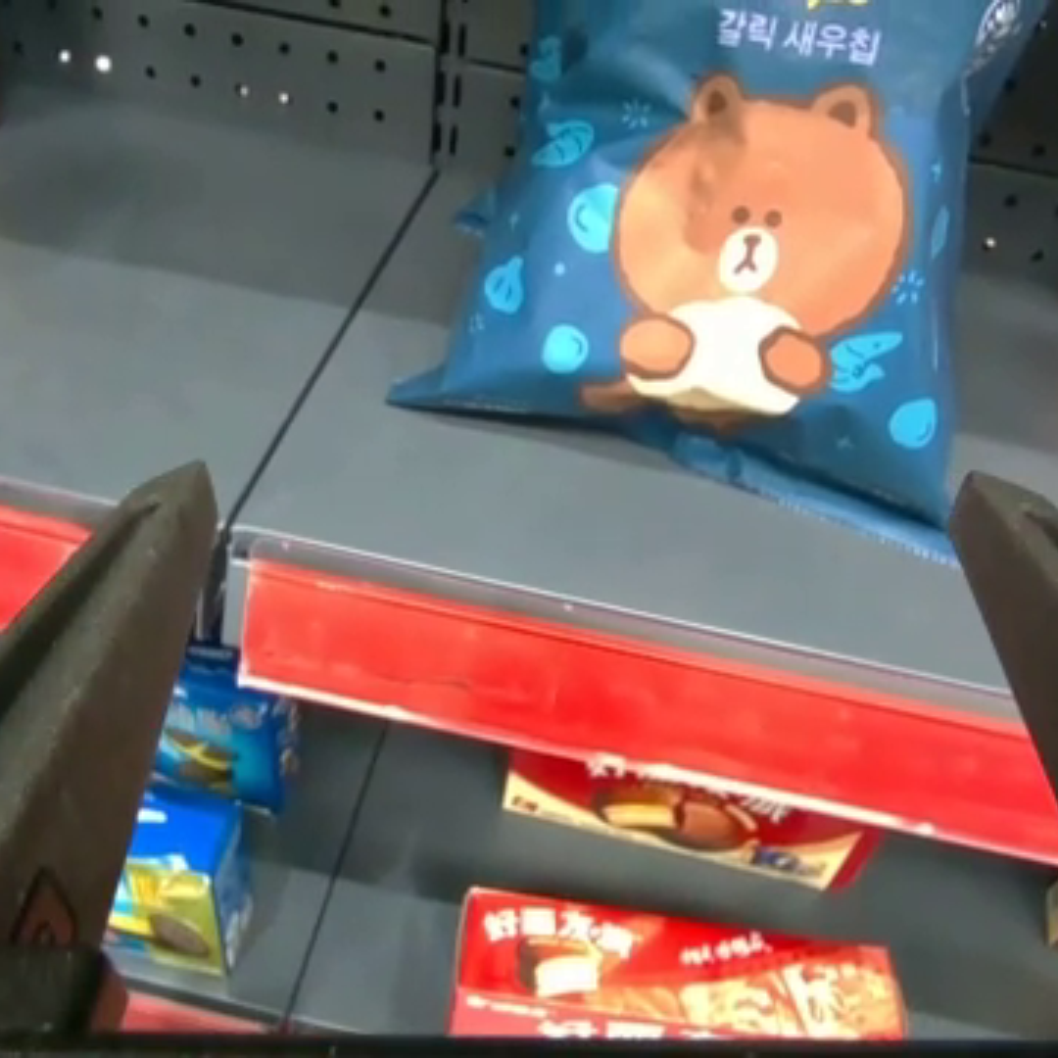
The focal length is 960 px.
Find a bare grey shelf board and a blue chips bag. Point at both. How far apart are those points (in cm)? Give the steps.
Bare grey shelf board: at (941, 900), depth ≈ 69.1 cm
Blue chips bag: at (706, 310), depth ≈ 29.2 cm
Difference in the image plane ≈ 41.8 cm
Depth difference = 69.1 − 29.2 = 39.9 cm
Straight-line distance = √(difference in the image plane² + depth difference²) = √(41.8² + 39.9²) = 57.8 cm
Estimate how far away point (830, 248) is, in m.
0.280
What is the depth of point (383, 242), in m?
0.439
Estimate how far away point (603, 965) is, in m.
0.529
